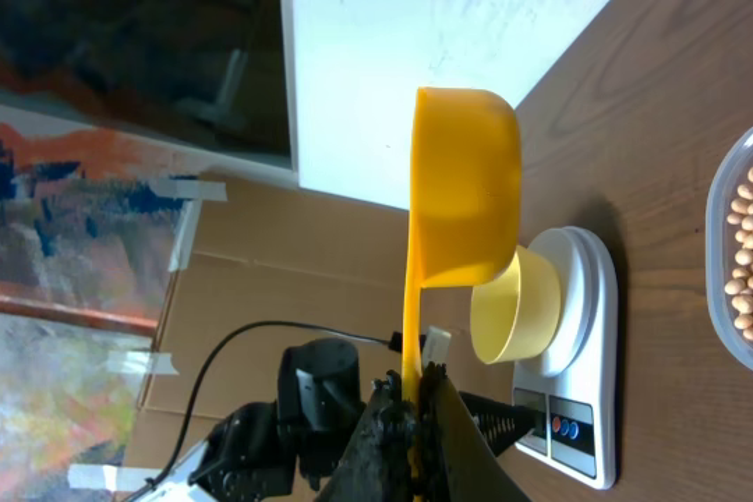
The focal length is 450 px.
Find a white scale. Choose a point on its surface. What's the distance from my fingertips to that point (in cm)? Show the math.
Where the fingertips would meet: pixel (399, 414), depth ≈ 9.5 cm
White scale: pixel (564, 381), depth ≈ 39.6 cm
Forward = object depth - fingertip depth = 39.6 - 9.5 = 30.1 cm
Right of the fingertips ≈ 14.4 cm
Down from the fingertips ≈ 8.2 cm
Distance = sqrt(forward^2 + right^2 + down^2) = sqrt(30.1^2 + 14.4^2 + 8.2^2) = 34.4 cm
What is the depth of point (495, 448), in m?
0.389
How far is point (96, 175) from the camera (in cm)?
113.3
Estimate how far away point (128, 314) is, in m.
1.087
